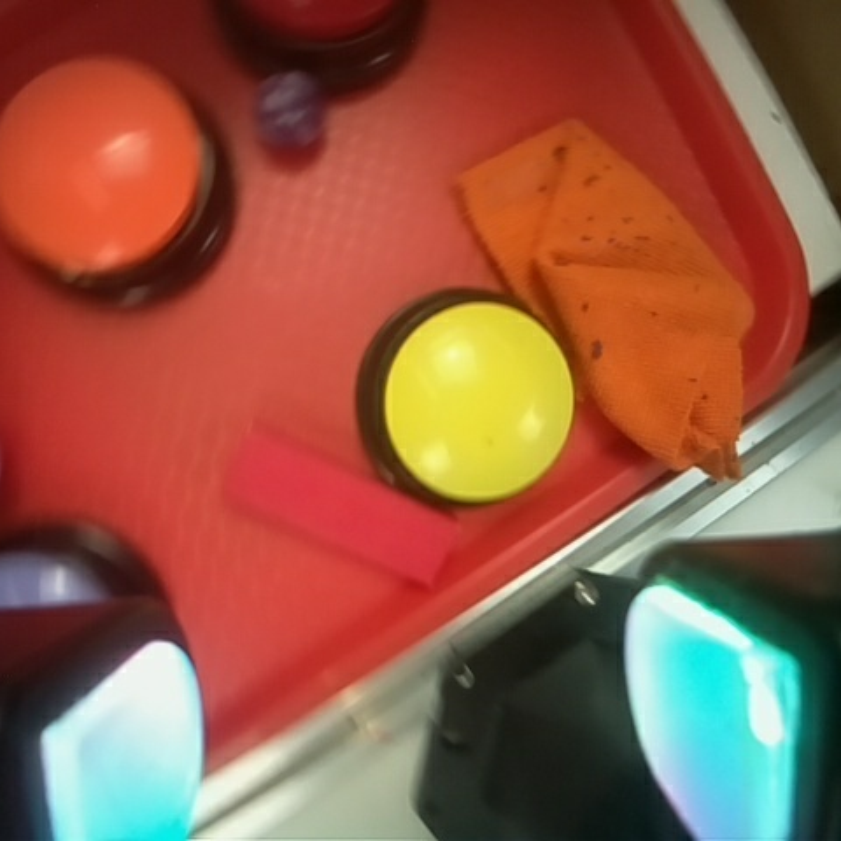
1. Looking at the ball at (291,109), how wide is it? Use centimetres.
Approximately 2.5 centimetres
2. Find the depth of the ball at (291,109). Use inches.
Approximately 8.1 inches
